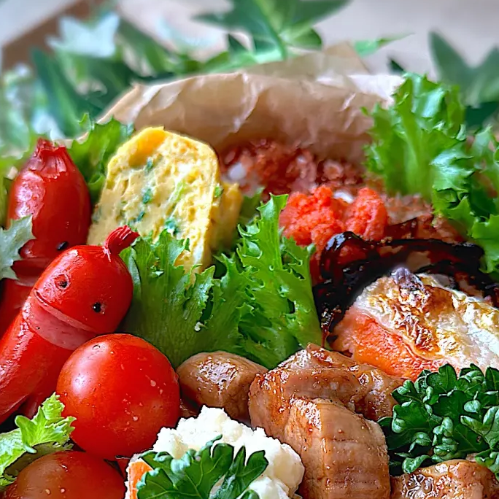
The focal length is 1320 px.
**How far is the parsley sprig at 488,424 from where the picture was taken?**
9.5 in

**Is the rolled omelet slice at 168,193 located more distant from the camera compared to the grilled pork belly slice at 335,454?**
yes

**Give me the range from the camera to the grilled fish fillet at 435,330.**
10.5 in

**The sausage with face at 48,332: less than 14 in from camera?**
yes

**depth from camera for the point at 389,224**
11.7 in

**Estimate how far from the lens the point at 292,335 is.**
11.1 in

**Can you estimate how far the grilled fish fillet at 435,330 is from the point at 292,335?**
1.3 in

